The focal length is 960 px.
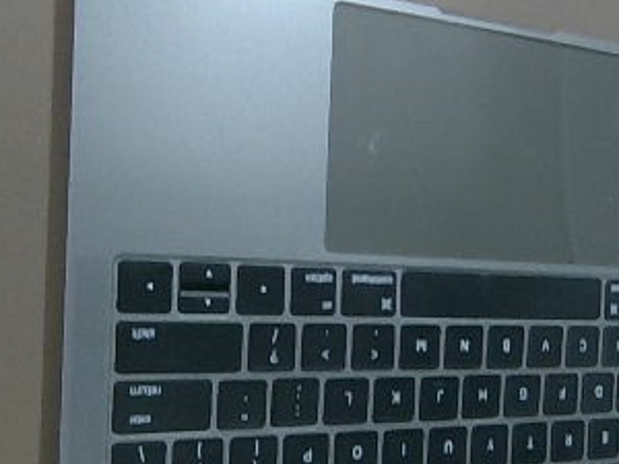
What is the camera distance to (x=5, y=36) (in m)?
0.291

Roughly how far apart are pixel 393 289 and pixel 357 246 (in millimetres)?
20

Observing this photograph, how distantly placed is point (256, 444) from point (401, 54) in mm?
143

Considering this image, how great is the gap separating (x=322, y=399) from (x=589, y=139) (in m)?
0.150

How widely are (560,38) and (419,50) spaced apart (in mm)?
64

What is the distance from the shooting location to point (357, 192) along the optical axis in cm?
33.1

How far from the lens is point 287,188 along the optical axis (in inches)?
12.59

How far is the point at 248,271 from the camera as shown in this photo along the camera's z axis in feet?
1.027

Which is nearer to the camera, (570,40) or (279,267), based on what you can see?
(279,267)

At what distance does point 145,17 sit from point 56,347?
10.4cm

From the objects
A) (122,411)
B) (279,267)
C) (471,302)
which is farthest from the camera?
(471,302)

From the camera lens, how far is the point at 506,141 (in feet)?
1.175

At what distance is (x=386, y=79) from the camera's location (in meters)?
0.337

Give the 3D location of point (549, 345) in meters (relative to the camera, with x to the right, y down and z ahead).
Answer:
(0.093, 0.044, 0.365)

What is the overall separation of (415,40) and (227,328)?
4.80 inches

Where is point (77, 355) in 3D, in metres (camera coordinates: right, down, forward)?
(-0.069, 0.037, 0.291)

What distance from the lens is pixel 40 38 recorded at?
29.6 centimetres

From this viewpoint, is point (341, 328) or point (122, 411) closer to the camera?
point (122, 411)

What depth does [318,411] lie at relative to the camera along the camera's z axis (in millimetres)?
323

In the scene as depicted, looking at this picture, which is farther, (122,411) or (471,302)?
(471,302)

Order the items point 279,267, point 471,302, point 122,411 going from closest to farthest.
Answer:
point 122,411
point 279,267
point 471,302

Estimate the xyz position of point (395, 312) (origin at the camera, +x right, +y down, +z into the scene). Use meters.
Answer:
(0.030, 0.028, 0.336)

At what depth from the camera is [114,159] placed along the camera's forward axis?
0.972ft
